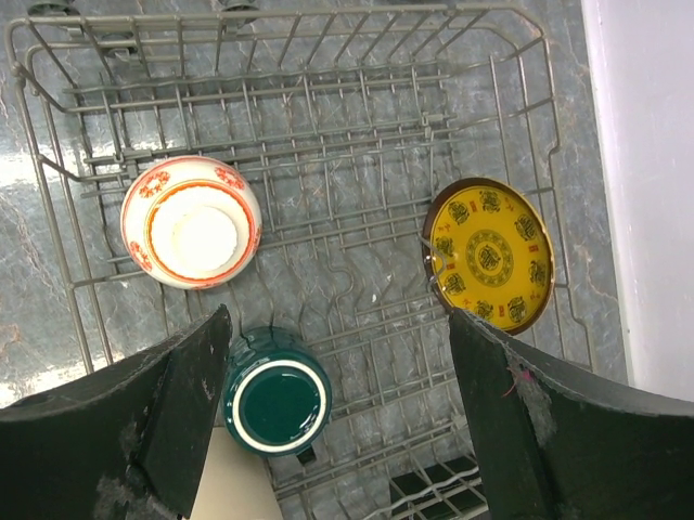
What distance is the gold-brown patterned plate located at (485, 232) from the camera at? Answer in a sentence.
The depth is 398 millimeters.
Please report the left/right offset of the gold-brown patterned plate from the gripper. Answer in a sentence.
It comes to 135 millimeters right.
